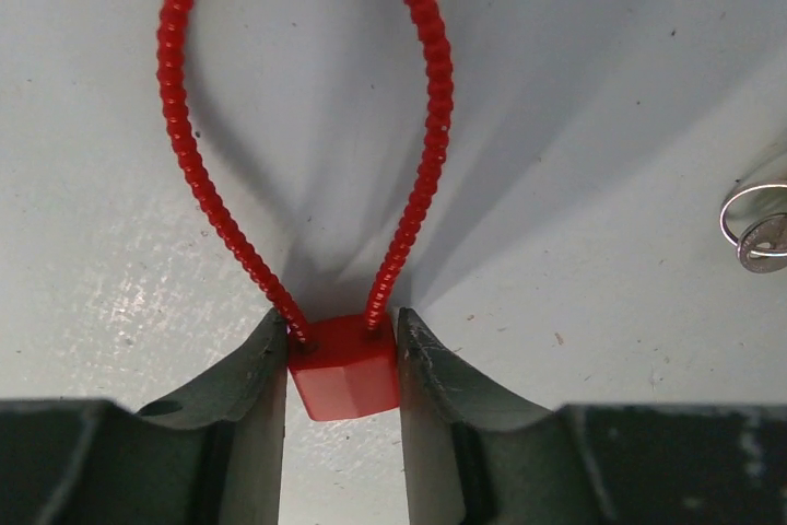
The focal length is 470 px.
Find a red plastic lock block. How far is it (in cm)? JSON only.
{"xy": [344, 371], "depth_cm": 13.8}
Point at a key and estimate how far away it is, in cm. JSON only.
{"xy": [783, 232], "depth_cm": 12.8}
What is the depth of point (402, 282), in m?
0.144
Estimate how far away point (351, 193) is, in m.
0.122
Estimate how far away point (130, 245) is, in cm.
13.0
